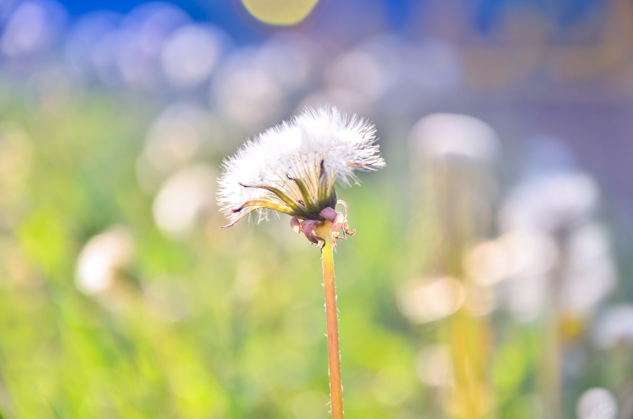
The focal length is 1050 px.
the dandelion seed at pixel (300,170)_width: 33 millimeters
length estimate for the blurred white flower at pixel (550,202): 34 millimeters
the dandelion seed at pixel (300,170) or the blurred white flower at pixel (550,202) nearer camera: the dandelion seed
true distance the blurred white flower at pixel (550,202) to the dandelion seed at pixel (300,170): 165 millimeters
